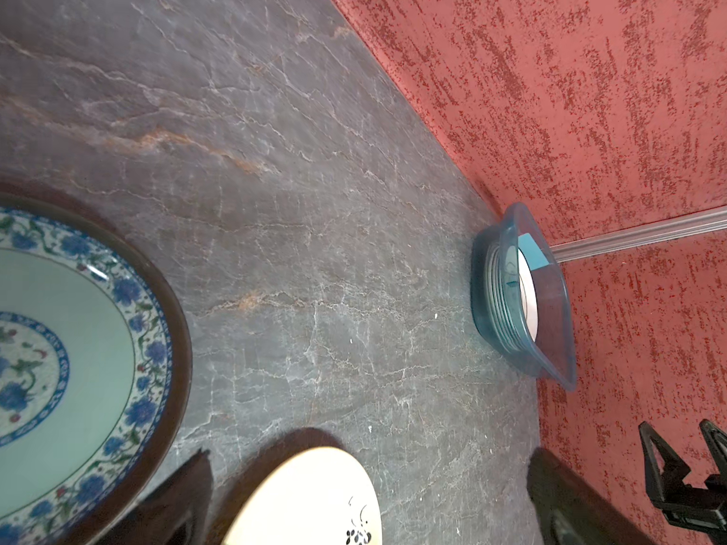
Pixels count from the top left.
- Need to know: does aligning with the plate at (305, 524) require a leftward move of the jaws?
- yes
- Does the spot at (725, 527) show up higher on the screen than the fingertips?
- No.
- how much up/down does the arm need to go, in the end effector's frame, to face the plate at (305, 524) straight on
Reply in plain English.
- The gripper's vertical error to the plate at (305, 524), expressed in its own frame, is 168 mm down.
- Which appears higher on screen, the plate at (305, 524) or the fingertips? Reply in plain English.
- The fingertips are higher in the picture.
